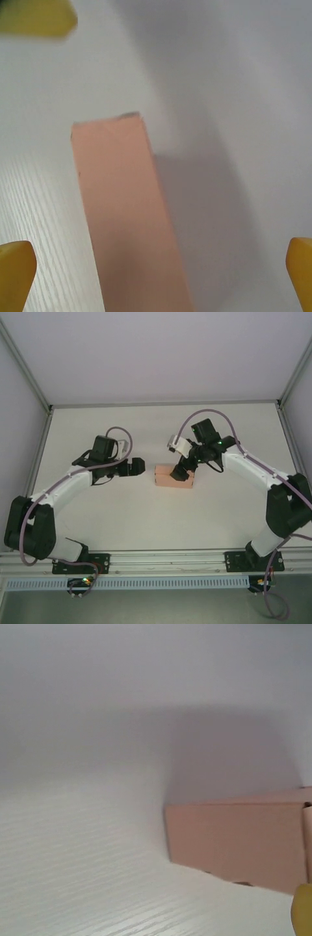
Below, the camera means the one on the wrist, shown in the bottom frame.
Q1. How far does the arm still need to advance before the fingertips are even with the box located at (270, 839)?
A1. 0.057 meters

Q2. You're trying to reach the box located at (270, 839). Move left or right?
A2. right

